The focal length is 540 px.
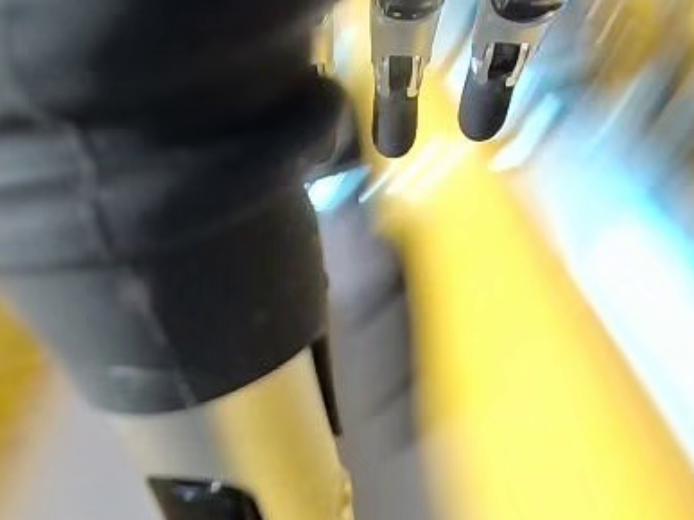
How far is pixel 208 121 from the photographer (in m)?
0.063

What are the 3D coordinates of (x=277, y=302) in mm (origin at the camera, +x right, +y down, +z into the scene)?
(-10, 6, 80)

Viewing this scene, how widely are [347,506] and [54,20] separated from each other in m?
0.104

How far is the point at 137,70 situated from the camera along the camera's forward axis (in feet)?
0.182

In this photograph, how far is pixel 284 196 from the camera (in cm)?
7.0

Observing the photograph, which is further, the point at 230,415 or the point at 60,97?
the point at 230,415

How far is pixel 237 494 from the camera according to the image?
9.5 centimetres

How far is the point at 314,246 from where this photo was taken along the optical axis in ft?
0.266

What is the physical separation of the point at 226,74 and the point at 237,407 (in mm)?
50

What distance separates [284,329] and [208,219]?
0.024 m

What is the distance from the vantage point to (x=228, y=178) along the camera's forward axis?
65 mm

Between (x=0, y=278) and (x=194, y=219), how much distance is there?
2.6 centimetres

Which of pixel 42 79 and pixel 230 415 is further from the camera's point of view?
pixel 230 415

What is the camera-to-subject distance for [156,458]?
8.9cm

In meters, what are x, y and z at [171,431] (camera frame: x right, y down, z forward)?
(-0.027, 0.026, 0.085)

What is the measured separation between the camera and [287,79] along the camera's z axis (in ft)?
0.207

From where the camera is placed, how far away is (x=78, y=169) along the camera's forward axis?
0.201ft

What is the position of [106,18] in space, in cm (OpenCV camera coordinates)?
(-2.3, -2.3, 5.2)
